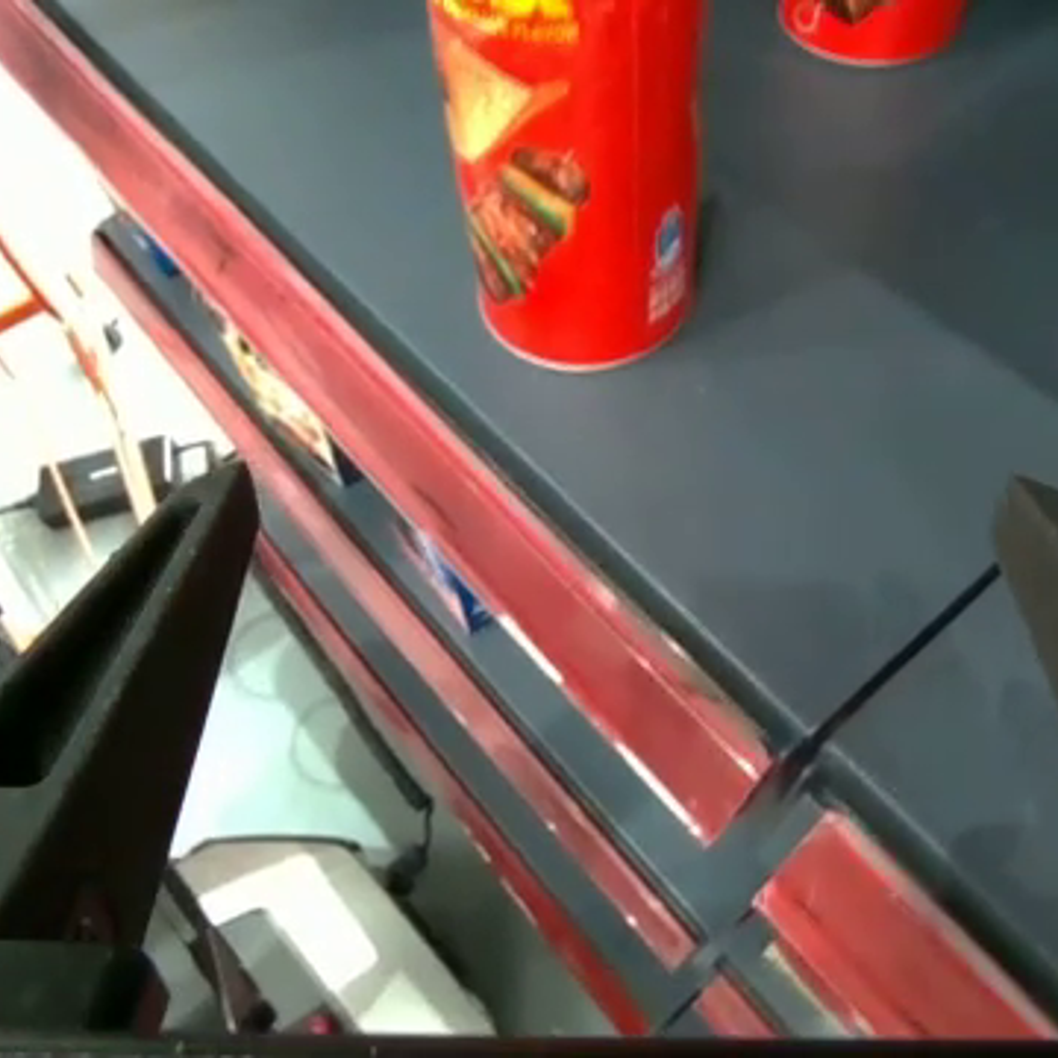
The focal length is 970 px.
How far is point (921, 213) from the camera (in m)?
0.321
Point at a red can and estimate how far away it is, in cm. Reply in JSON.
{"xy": [571, 72], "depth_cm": 20.3}
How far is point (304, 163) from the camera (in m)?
0.364
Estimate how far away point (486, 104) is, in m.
0.217
